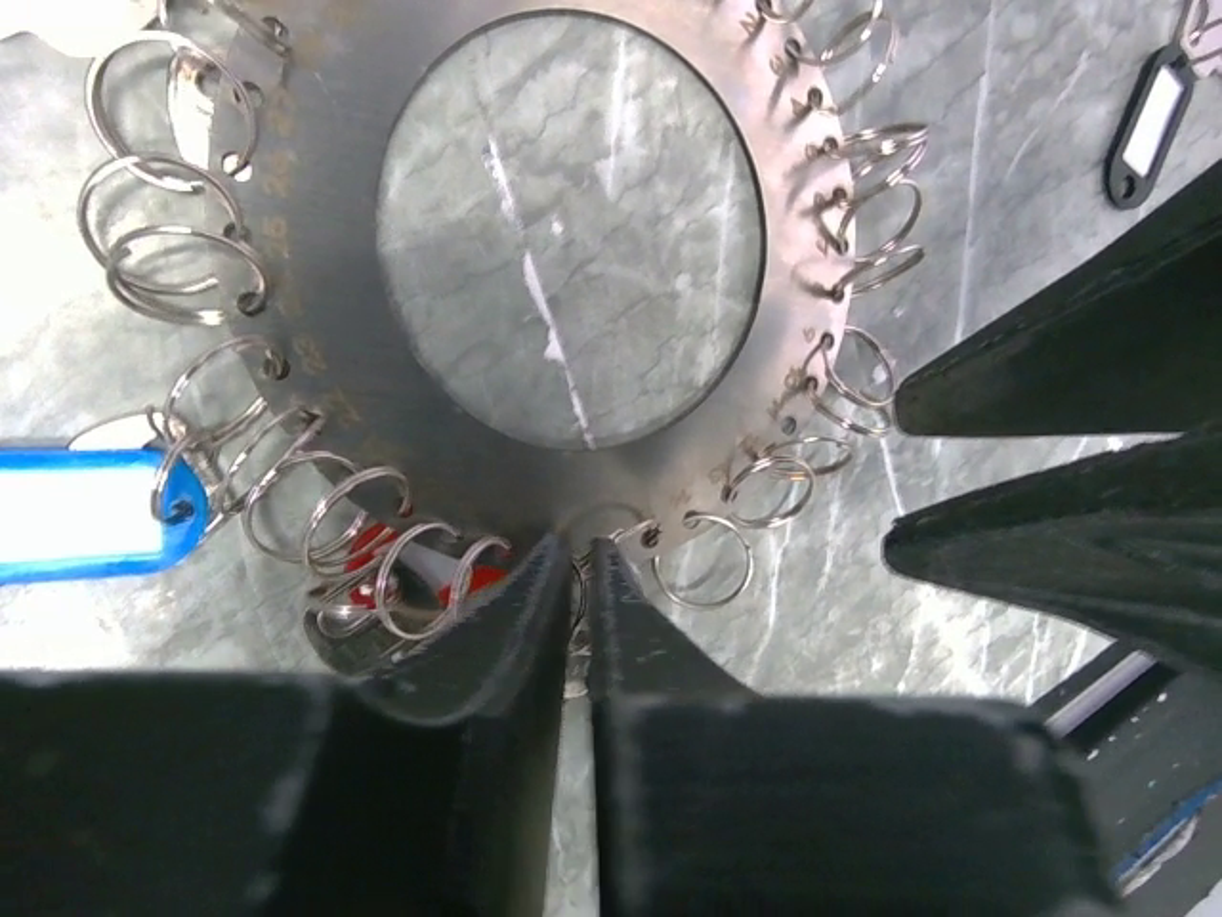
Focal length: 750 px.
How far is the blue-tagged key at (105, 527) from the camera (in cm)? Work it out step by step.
Real span ≈ 2.1 cm
Edges: (105, 451), (105, 575)
Span in the image = 575 - 451 = 124 px
Distance = focal length * real span / span in the image = 750 * 2.1 / 124 = 12.7 cm
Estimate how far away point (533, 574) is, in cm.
11.8
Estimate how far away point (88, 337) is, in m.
0.12
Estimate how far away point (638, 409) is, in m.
0.17
